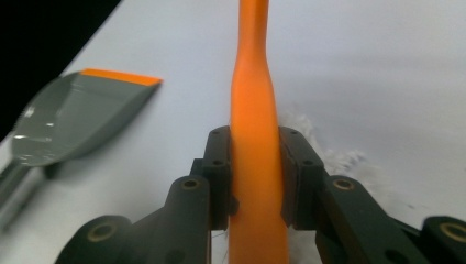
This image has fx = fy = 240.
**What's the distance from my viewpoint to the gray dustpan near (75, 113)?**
31.9 centimetres.

